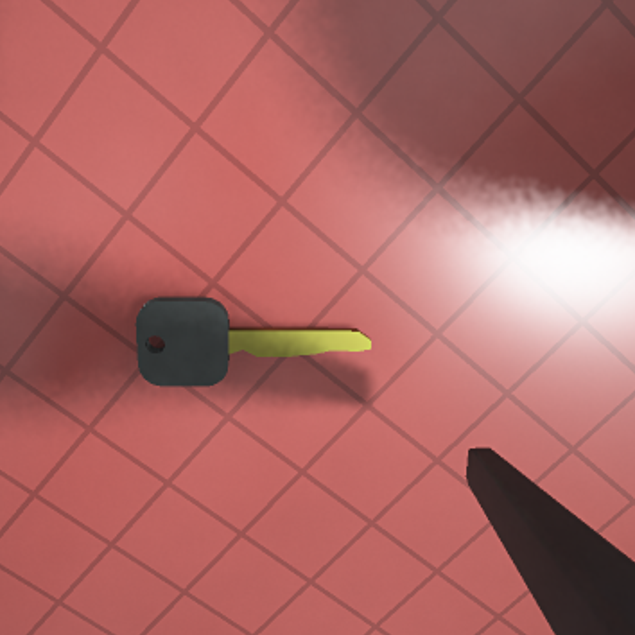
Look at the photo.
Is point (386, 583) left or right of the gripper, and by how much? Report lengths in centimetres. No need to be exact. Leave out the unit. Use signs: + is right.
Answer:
+4
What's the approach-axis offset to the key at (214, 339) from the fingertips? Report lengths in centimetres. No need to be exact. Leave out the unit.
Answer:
2
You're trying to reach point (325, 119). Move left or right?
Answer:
right
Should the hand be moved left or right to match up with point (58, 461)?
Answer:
left
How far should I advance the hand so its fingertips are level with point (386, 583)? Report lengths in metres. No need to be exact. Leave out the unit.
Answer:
0.02
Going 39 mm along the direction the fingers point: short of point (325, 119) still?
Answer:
no
